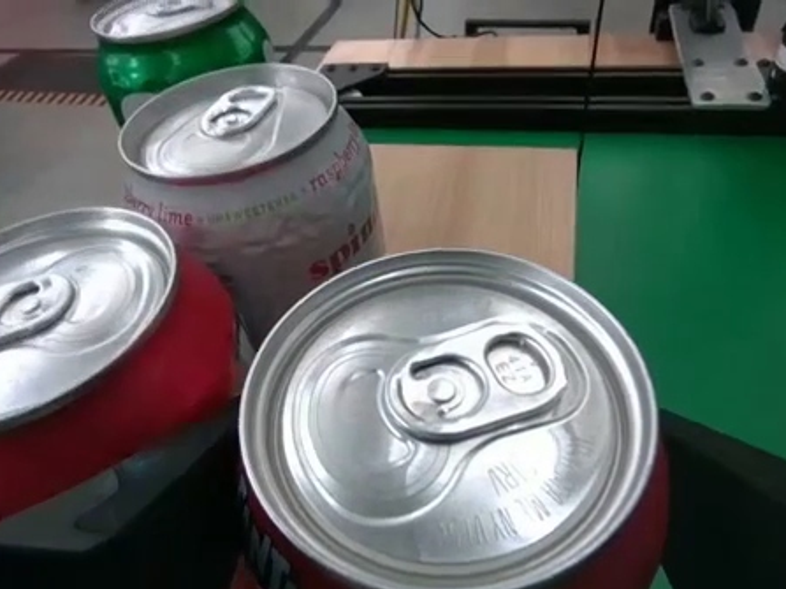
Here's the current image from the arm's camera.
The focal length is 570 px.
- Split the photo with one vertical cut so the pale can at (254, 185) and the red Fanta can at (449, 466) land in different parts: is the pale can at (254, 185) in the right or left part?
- left
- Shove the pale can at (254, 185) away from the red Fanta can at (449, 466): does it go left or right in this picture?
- left
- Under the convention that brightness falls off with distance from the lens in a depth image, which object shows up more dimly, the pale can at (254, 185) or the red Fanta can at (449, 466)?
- the pale can
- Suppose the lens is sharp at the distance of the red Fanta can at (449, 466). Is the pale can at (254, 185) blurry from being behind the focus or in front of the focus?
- behind the focus
